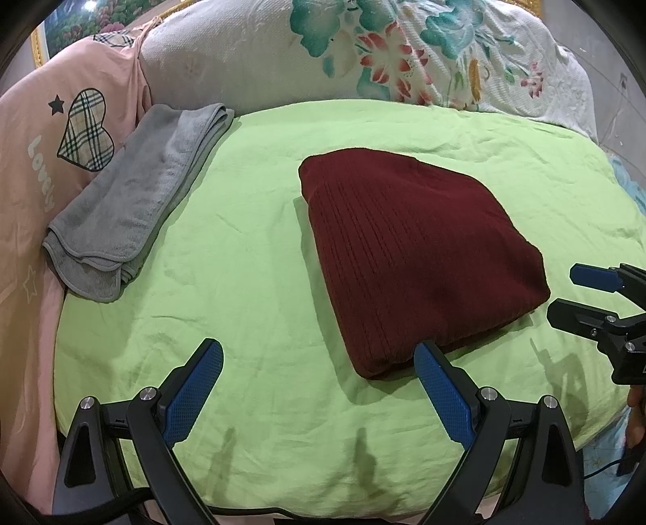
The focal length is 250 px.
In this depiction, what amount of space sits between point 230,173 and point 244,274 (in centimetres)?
23.5

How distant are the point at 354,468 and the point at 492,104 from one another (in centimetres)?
81.0

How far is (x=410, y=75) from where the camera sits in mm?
426

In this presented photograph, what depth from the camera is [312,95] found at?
0.490 meters

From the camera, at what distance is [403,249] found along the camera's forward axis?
0.182 metres

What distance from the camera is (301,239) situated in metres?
0.297

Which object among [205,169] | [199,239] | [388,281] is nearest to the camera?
[388,281]

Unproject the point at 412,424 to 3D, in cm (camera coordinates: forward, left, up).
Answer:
(16.4, -7.6, -12.7)

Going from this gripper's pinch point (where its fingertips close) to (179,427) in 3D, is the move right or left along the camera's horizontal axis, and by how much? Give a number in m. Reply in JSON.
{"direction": "left", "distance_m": 0.050}

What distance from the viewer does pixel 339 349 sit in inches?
8.36

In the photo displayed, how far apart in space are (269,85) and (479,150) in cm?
49.4

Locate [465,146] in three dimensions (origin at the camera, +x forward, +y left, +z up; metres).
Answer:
(0.390, -0.294, 0.247)

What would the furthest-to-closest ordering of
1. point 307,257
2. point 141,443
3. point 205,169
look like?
point 205,169 > point 307,257 > point 141,443

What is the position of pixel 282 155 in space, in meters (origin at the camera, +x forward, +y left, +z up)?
(0.406, 0.065, 0.204)

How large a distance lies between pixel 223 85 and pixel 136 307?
0.536 meters

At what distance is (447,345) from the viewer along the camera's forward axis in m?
0.194

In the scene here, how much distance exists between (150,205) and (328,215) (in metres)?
0.307

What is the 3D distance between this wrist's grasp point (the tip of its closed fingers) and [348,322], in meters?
0.055

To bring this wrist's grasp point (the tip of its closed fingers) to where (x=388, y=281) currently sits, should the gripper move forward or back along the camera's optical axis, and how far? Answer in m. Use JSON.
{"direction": "forward", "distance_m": 0.045}

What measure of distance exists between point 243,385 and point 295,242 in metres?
0.173

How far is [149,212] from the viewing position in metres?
0.321

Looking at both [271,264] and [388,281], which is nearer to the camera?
[388,281]

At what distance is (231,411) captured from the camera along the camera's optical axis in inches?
7.29

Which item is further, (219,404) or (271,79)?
(271,79)

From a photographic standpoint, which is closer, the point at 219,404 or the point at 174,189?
the point at 219,404

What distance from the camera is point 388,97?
0.486 m

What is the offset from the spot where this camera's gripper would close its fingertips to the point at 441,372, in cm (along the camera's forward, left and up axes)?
(-4.7, -4.8, -0.6)
